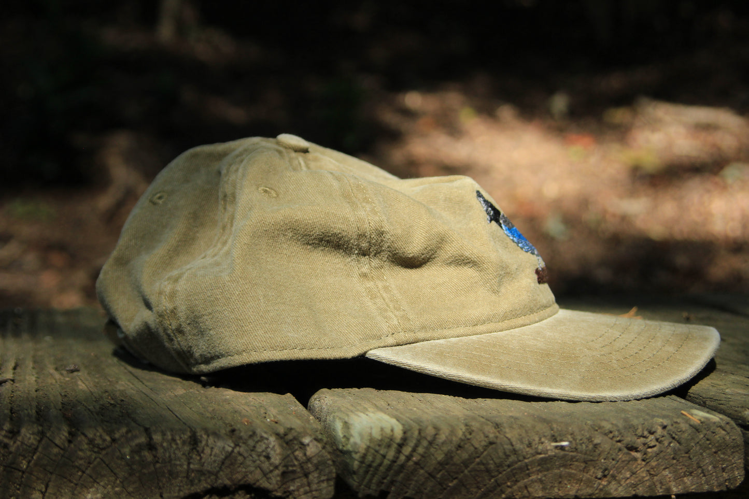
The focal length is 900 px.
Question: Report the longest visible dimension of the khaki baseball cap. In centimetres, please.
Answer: I'd say 26.1 cm.

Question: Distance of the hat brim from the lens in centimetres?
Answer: The hat brim sits about 38.1 cm away.

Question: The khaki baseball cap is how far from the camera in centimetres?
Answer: The khaki baseball cap sits about 38.9 cm away.

